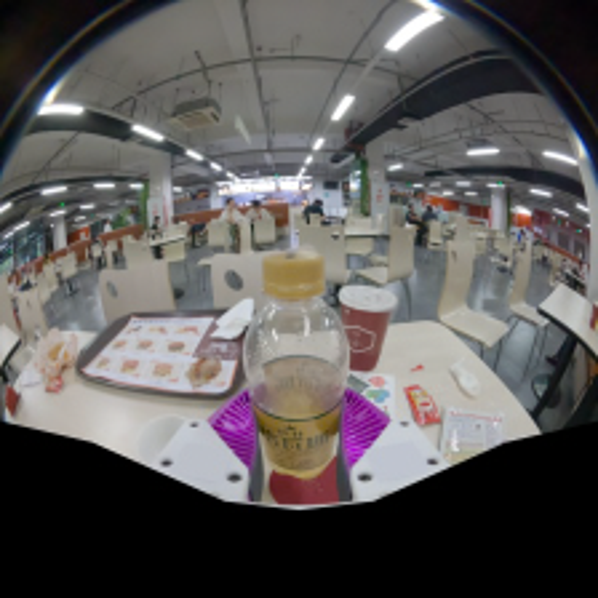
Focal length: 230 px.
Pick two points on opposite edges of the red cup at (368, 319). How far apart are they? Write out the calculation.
Real span ≈ 13.5 cm
Endpoints: (368, 286), (368, 369)
Span in pixels = 369 - 286 = 83 px
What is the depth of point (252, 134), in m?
5.23
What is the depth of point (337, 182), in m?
7.05
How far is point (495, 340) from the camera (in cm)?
89.5
